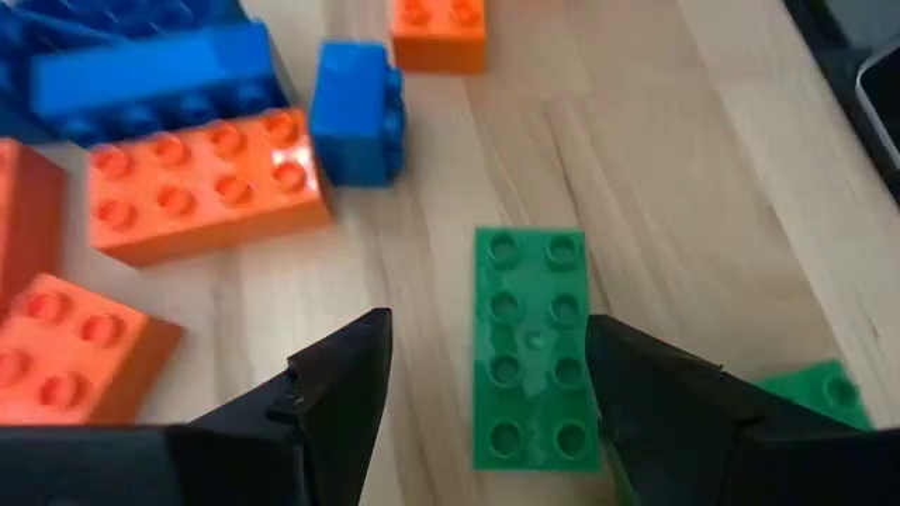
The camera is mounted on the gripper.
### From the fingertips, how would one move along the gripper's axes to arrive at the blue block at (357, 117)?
3.7 cm to the left, 4.9 cm up, 3.3 cm forward

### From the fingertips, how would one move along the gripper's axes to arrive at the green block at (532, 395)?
0.9 cm to the right, 1.5 cm down, 0.3 cm back

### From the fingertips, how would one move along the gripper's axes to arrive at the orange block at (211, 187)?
7.7 cm to the left, 3.1 cm up, 2.8 cm forward

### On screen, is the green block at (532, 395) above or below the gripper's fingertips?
below

